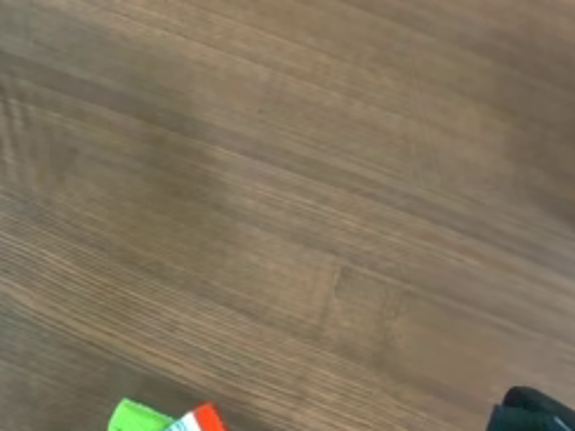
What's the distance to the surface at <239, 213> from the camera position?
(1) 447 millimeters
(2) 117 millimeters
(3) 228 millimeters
(1)
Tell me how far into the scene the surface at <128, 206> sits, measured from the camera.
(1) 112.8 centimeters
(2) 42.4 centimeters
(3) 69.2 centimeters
(2)
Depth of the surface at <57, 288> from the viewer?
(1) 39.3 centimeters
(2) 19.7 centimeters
(1)
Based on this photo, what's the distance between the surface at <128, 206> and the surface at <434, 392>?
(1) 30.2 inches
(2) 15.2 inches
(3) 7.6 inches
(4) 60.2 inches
(3)
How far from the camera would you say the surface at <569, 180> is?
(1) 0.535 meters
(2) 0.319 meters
(1)
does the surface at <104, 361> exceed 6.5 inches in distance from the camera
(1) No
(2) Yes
(2)
